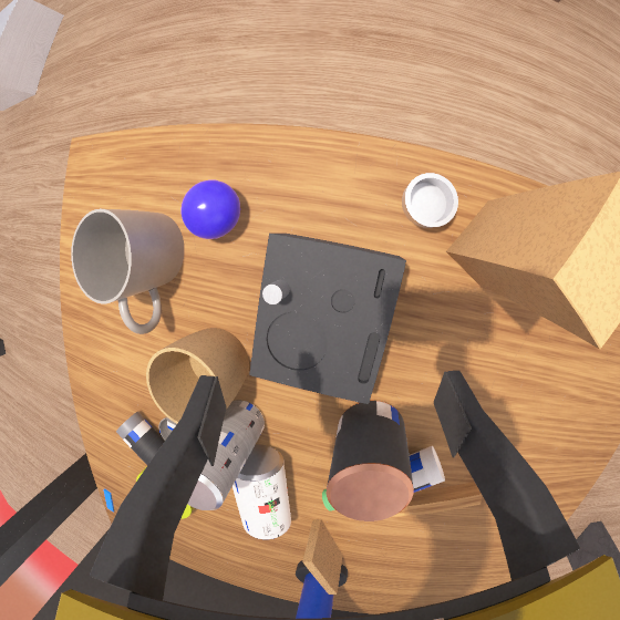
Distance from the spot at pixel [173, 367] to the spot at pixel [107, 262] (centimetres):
14
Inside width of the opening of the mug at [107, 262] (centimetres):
8
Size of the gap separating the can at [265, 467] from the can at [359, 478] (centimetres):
7
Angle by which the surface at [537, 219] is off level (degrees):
90
